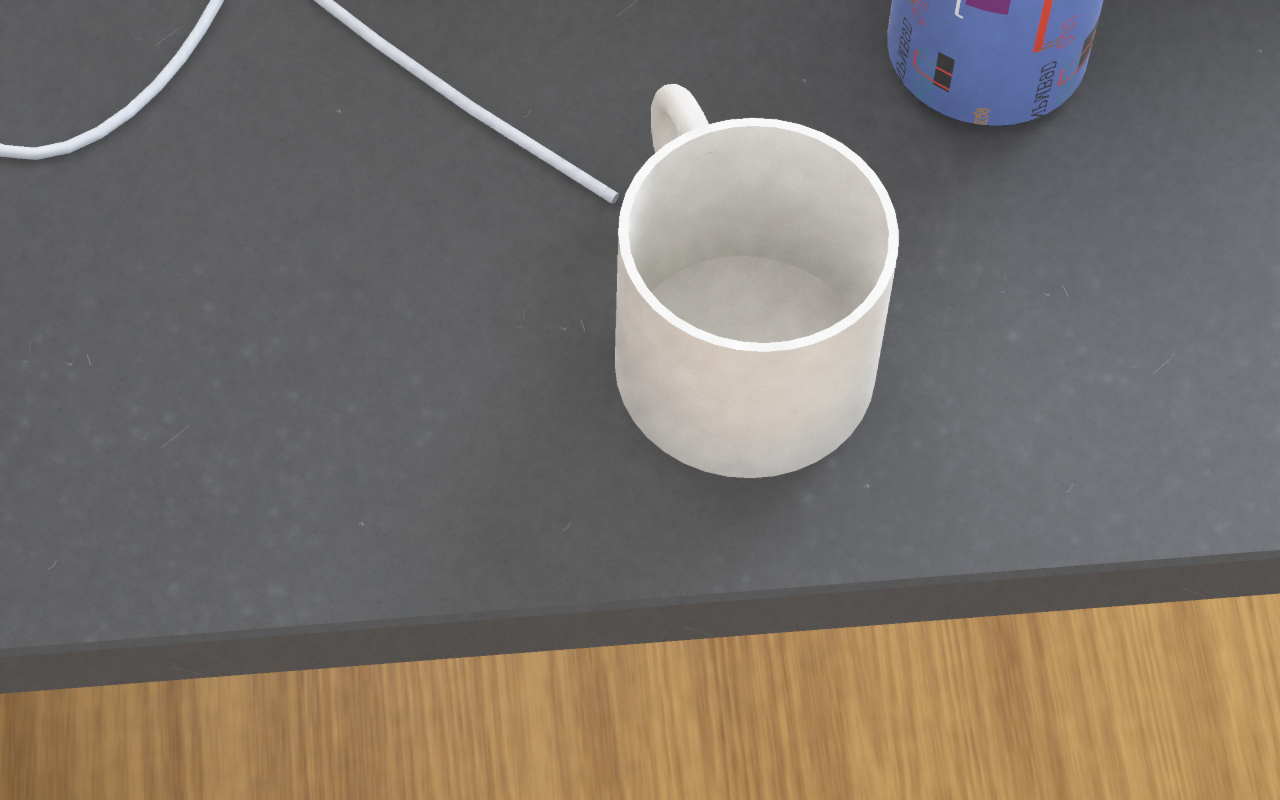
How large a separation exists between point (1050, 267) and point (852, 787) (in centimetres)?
89.7

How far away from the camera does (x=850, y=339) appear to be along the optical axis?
0.90 m

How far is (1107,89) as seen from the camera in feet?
3.38

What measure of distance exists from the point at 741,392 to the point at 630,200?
6.9 centimetres

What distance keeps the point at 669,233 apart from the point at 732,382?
0.263 feet

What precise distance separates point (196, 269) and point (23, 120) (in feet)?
0.29

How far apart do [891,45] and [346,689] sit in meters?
0.94

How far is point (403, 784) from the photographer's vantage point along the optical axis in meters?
1.84

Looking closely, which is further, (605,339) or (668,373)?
(605,339)

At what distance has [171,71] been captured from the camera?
1.02m

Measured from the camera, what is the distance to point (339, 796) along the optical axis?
1.83 m

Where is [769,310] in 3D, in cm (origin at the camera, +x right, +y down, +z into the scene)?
(4.3, -3.0, 97.7)

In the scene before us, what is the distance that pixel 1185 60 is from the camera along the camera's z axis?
103.9 centimetres

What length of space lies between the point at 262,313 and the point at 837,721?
3.124 ft

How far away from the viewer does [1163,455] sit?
37.66 inches

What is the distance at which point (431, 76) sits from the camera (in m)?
1.02

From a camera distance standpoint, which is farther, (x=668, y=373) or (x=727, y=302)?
(x=727, y=302)

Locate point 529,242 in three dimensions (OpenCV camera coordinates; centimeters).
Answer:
(-3.7, -5.3, 99.4)

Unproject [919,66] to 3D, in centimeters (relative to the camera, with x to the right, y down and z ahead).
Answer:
(9.6, -11.4, 100.7)

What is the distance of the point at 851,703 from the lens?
187.2cm
